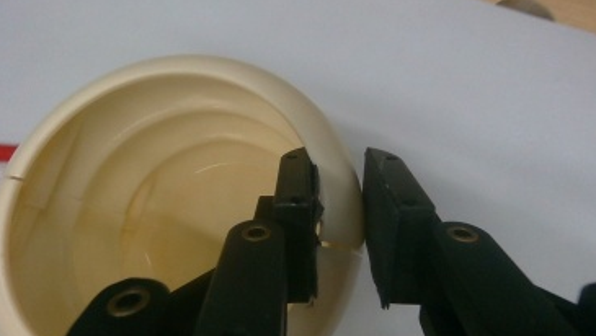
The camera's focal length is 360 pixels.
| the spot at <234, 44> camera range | 25.0 centimeters |
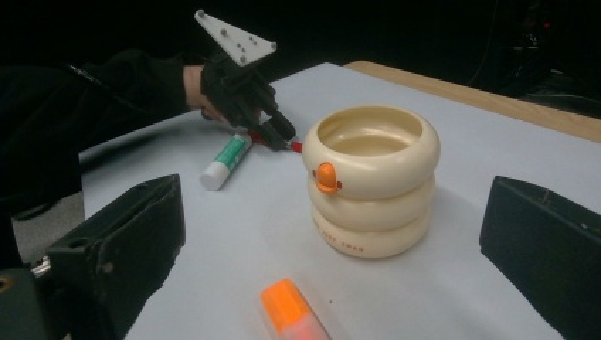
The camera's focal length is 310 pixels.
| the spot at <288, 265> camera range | 26.2 centimeters |
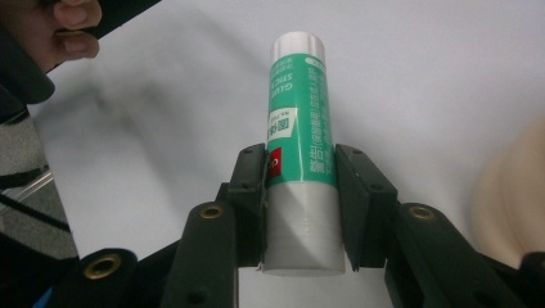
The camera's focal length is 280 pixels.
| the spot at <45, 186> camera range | 111.3 centimeters |
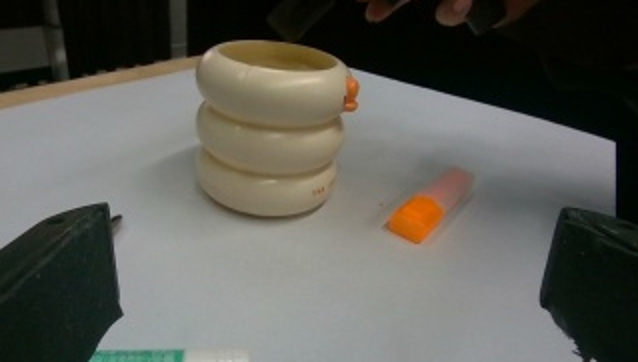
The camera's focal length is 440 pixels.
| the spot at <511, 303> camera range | 25.8 centimeters |
